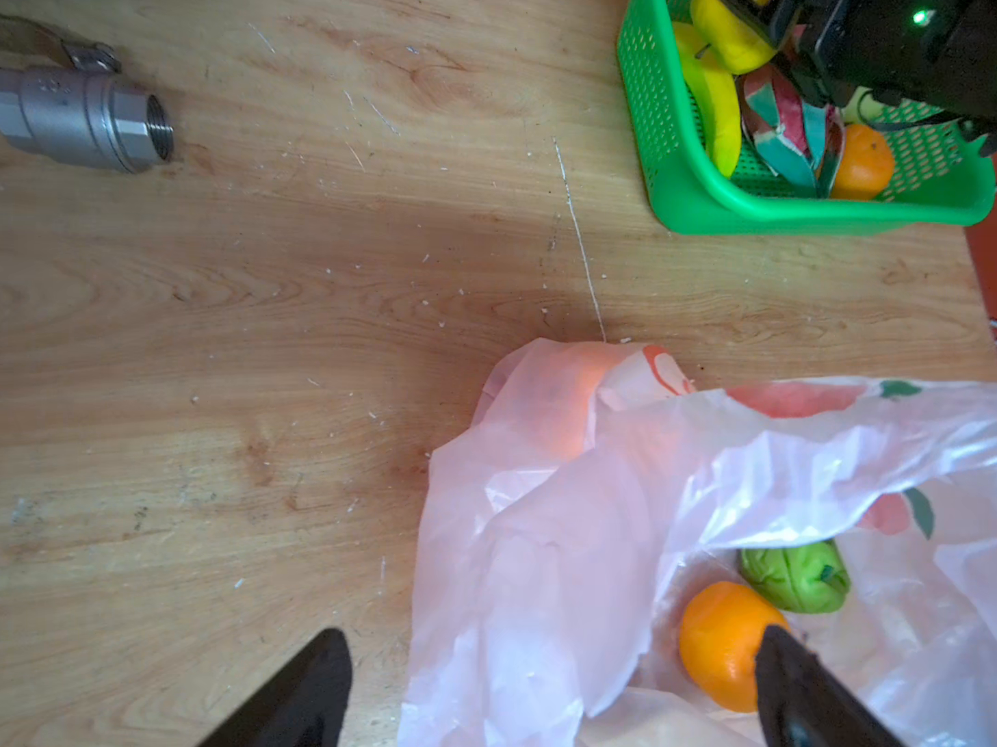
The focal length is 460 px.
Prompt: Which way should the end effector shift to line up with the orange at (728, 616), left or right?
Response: right

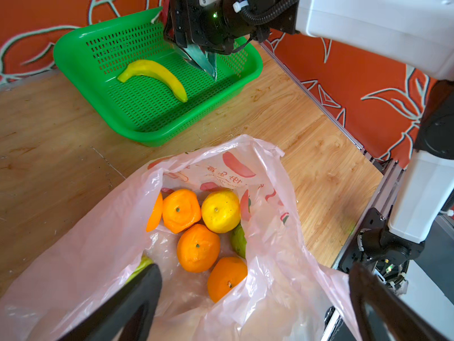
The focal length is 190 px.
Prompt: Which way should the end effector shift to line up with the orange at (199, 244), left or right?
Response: left

